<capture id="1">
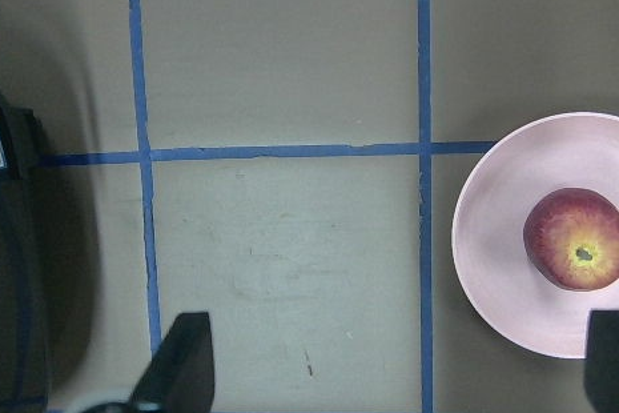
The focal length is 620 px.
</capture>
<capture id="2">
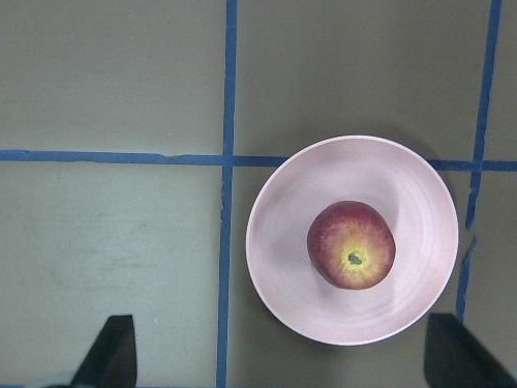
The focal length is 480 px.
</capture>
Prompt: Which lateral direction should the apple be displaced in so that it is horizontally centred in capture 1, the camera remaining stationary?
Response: left

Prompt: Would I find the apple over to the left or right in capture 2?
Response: right

